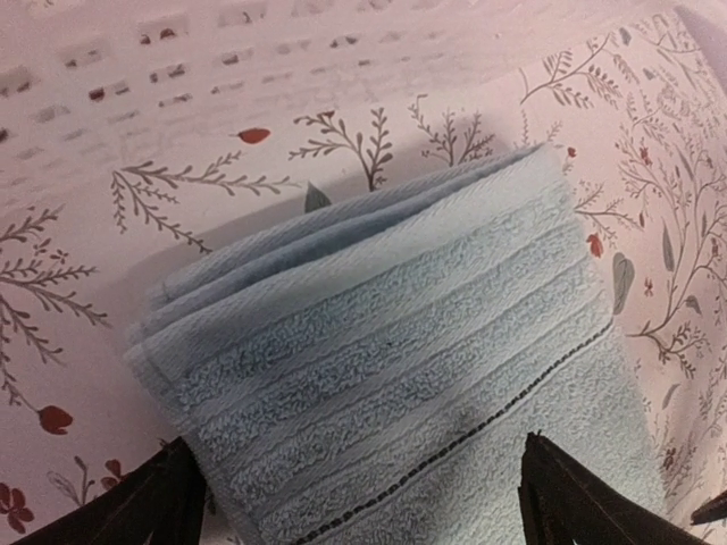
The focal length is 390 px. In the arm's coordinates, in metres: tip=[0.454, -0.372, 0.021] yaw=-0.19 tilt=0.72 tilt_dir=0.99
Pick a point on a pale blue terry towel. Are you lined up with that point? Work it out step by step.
Pale blue terry towel: at (357, 366)
Where the gripper would land if lowered vertically: (361, 462)
Error right in the image ≈ 0.000 m
Error up in the image ≈ 0.026 m
Image right, in the arm's axes = (cos(yaw), sin(yaw)) = (cos(-0.19), sin(-0.19)) = (0.982, -0.189)
Image up, in the arm's axes = (-sin(yaw), cos(yaw)) = (0.189, 0.982)
Move = error right * image right + error up * image up = 0.000 * (0.982, -0.189) + 0.026 * (0.189, 0.982) = (0.005, 0.026) m
Target = tip + move = (0.454, -0.372) + (0.005, 0.026) = (0.459, -0.346) m
Distance to move = sqrt(0.005^2 + 0.026^2) = 0.026 m
Lined up (within 0.02 m)? 0.026 >= 0.02, so no
